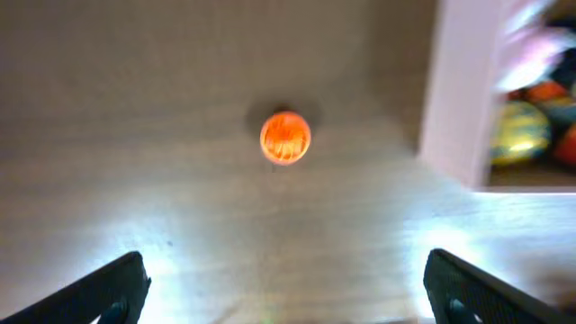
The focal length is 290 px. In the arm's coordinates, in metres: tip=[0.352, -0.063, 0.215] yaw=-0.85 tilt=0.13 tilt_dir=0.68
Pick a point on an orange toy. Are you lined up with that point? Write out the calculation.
Orange toy: pixel (284, 134)
Spot straight below the gripper: (287, 132)
Error right in the image ≈ -0.003 m
Error up in the image ≈ -0.002 m
Image right, in the arm's axes = (cos(yaw), sin(yaw)) = (cos(-0.85), sin(-0.85)) = (0.660, -0.751)
Image up, in the arm's axes = (-sin(yaw), cos(yaw)) = (0.751, 0.660)
Move = error right × image right + error up × image up = -0.003 × (0.660, -0.751) + (-0.002) × (0.751, 0.660) = (-0.003, 0.001) m
New position = tip + move = (0.352, -0.063) + (-0.003, 0.001) = (0.349, -0.062) m
Distance to move = √((-0.003)² + 0.001²) = 0.003 m
Lined up (within 0.02 m)? 0.003 < 0.02, so yes
